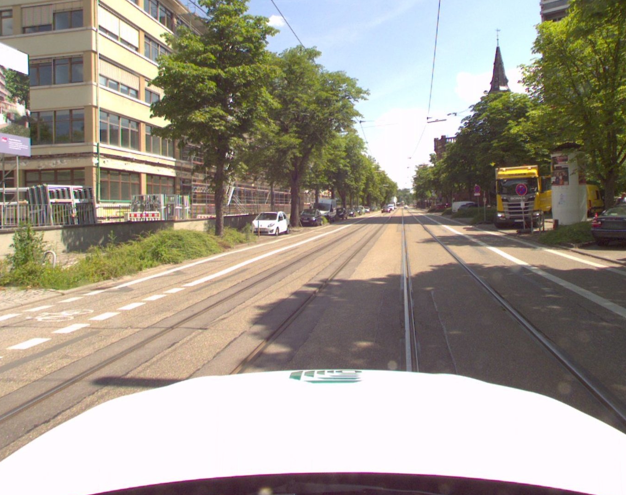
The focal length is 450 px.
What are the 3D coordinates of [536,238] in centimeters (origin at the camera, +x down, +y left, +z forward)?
(-41, -957, 1909)

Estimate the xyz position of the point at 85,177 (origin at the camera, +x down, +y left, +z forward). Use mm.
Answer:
(-4865, 15847, 30953)

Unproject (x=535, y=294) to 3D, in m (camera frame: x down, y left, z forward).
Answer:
(0.75, -3.75, 7.58)

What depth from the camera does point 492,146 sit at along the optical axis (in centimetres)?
3395

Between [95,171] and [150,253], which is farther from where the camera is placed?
[95,171]

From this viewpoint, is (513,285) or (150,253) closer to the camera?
(513,285)

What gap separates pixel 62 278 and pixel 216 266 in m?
3.82

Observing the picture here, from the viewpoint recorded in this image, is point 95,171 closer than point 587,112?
No

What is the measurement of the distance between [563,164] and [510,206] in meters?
4.97

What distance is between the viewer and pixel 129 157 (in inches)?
1370

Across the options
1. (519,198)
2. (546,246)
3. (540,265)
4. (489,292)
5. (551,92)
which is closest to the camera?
(489,292)

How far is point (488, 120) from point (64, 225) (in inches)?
1213

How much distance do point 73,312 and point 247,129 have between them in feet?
42.9

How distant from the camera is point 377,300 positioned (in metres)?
7.28

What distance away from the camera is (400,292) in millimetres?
7917

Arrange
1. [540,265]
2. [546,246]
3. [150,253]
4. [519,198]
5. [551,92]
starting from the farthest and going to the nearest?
1. [519,198]
2. [551,92]
3. [546,246]
4. [150,253]
5. [540,265]

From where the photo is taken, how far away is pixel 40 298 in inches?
355

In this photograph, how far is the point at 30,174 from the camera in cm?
3294

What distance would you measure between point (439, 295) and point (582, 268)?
16.6 feet

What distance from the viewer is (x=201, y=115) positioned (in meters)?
17.0

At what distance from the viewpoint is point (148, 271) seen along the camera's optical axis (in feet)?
41.6

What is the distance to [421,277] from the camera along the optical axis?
9.53 m

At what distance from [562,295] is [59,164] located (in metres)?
33.0
